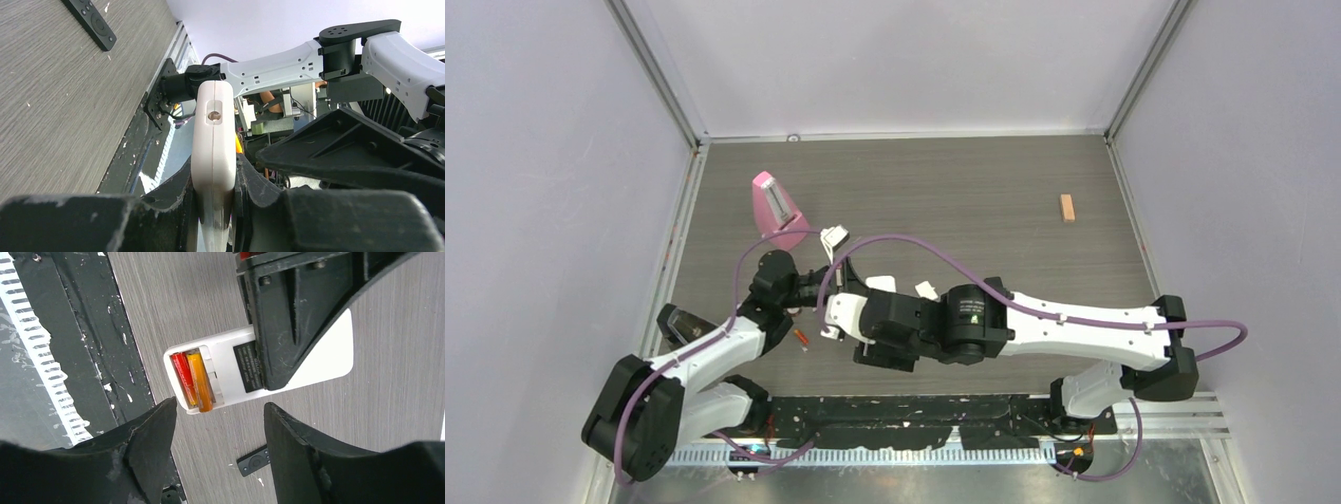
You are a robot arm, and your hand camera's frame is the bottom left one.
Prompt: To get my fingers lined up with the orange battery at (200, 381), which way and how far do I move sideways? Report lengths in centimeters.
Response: Left: 1.3 cm.

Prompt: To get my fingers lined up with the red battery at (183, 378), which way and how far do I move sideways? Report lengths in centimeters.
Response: Left: 2.6 cm.

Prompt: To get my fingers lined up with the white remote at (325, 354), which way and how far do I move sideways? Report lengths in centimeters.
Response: Right: 7.4 cm.

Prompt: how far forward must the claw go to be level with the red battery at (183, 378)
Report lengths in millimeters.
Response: 21 mm.

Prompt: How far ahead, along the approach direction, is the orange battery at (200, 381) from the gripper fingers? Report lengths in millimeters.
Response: 19 mm.

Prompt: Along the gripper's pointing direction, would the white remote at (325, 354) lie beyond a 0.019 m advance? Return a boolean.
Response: True

